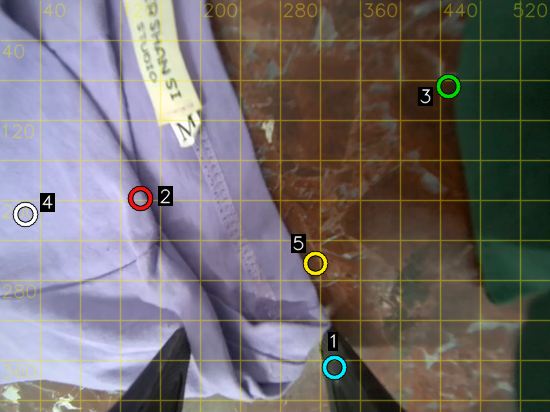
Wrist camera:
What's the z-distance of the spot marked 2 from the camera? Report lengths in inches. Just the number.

3.1

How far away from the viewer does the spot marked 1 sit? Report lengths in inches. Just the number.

3.2

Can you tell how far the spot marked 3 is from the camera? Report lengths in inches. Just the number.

2.7

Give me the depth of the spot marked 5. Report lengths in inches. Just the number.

3.5

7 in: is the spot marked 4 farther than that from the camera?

No

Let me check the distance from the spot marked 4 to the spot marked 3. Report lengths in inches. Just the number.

5.8

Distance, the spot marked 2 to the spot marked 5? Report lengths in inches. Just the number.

2.6

